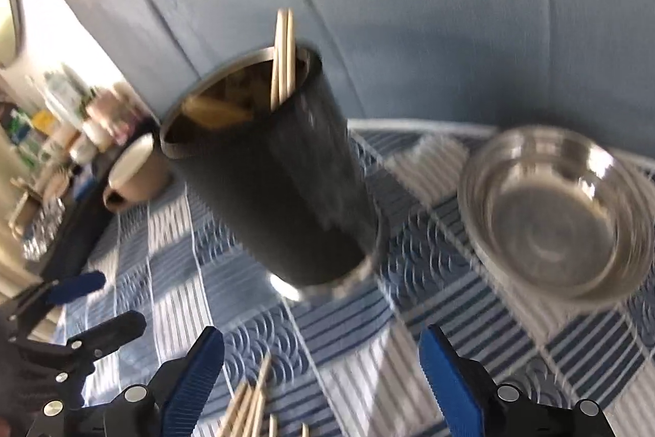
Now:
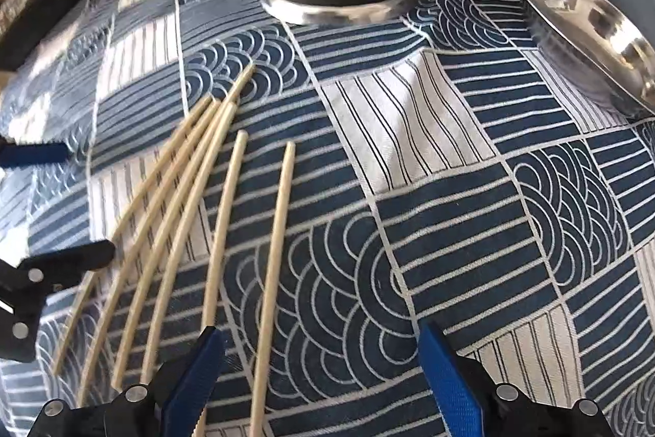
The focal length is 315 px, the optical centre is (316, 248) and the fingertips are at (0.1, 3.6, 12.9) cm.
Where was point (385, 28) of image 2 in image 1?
[362, 297]
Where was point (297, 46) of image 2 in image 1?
[298, 334]
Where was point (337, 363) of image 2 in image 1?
out of view
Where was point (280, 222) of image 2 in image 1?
out of view
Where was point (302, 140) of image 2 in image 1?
[312, 422]
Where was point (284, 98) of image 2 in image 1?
[296, 387]
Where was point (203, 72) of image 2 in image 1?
[236, 357]
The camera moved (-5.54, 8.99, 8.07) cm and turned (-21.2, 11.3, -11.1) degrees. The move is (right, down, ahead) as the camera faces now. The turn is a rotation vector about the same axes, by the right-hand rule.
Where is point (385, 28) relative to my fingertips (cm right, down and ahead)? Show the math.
Same point in image 1: (362, 297)
Lens distortion: too large to triangulate
Estimated depth ≈ 16.0 cm
Right of the camera ≈ 4.3 cm
Down from the camera ≈ -13.9 cm
From the fingertips = (right, down, depth) - fingertips = (4.3, -13.9, 16.0) - (0.1, 3.6, 12.9) = (4.2, -17.5, 3.1) cm
If I closed now, would that point be between the fingertips? no
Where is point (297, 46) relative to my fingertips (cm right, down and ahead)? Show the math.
Same point in image 1: (298, 334)
Lens distortion: too large to triangulate
Estimated depth ≈ 16.2 cm
Right of the camera ≈ -1.2 cm
Down from the camera ≈ -12.3 cm
From the fingertips = (right, down, depth) - fingertips = (-1.2, -12.3, 16.2) - (0.1, 3.6, 12.9) = (-1.3, -15.9, 3.3) cm
If I closed now, would that point be between the fingertips? no
